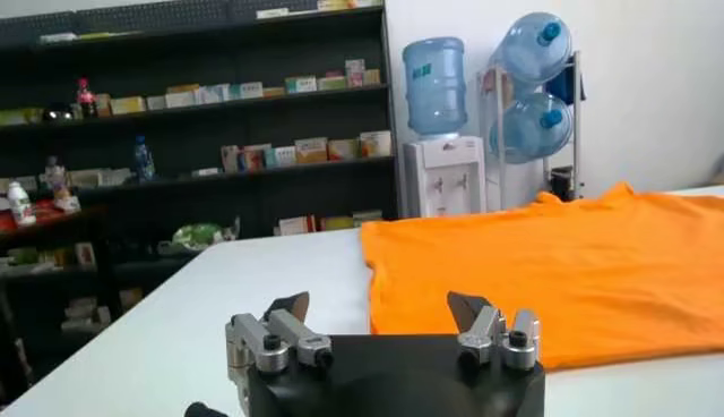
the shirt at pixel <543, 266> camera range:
0.43 meters.
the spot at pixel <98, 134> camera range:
1.86 meters.
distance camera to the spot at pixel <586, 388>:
0.24 meters.
